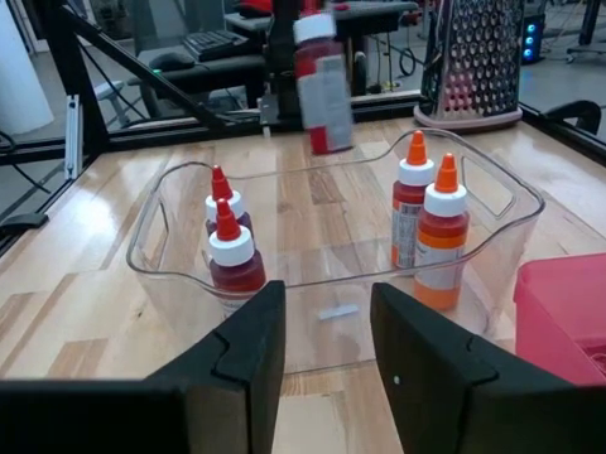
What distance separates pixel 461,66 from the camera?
About 60.9 cm.
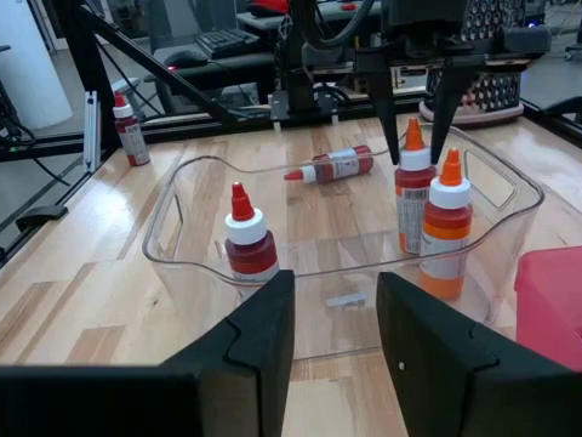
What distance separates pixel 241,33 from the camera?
About 128.8 cm.
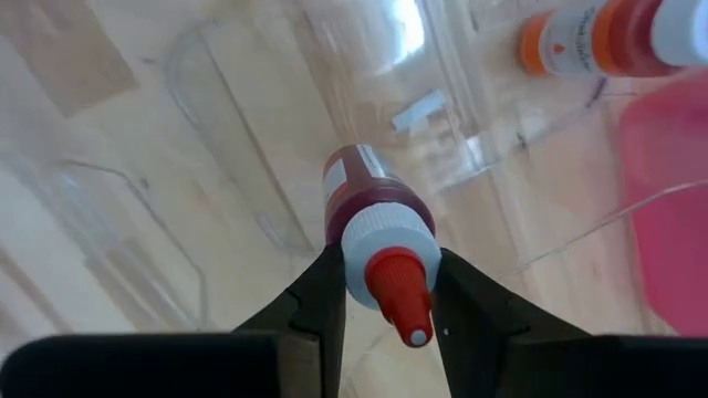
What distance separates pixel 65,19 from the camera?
About 18.3 cm.
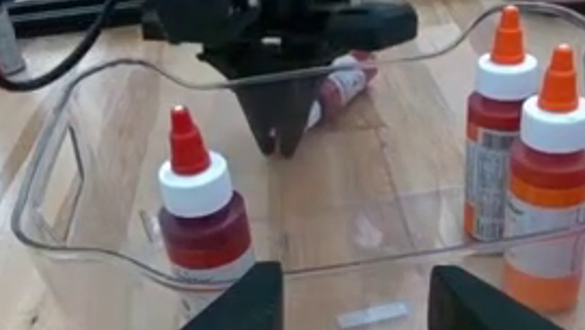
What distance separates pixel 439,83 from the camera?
About 54.7 cm.
